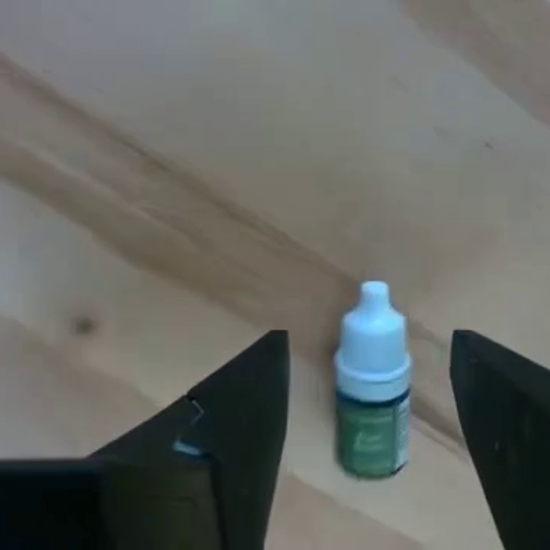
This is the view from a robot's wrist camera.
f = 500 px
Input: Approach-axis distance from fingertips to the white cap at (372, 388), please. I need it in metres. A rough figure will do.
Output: In the pointing direction, the distance still to close between the jaws and the white cap at (372, 388) is 0.01 m.
